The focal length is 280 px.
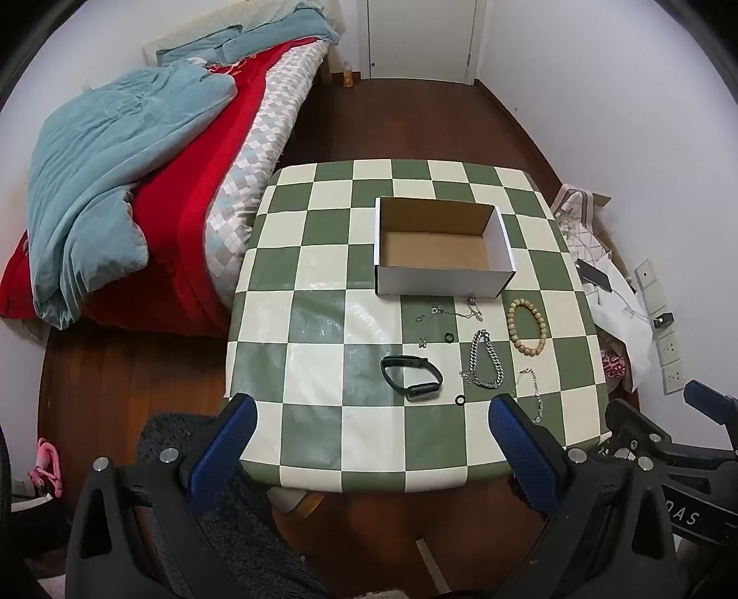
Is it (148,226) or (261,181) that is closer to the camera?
(148,226)

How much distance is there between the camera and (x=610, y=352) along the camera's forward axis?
598 mm

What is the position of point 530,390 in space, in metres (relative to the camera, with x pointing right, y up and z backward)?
(0.214, -0.104, -0.329)

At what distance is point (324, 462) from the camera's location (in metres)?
0.300

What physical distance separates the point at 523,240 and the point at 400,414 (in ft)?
1.166

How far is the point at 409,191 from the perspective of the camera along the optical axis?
1.566ft

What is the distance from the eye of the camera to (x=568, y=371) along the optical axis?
335mm

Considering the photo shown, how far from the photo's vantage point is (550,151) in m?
1.062

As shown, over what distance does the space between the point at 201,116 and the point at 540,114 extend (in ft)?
5.117

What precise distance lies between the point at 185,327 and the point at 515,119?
199.1cm

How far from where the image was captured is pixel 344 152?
1.221 m

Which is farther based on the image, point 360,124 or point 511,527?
point 360,124

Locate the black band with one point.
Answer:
(410, 377)

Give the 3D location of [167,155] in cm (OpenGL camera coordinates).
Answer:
(-49.2, 37.9, -46.9)

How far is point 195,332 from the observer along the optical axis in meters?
0.609

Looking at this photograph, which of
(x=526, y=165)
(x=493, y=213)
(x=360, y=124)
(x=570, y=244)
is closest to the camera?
(x=493, y=213)

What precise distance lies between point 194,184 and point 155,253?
0.159 meters

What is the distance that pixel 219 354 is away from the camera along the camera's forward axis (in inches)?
32.36
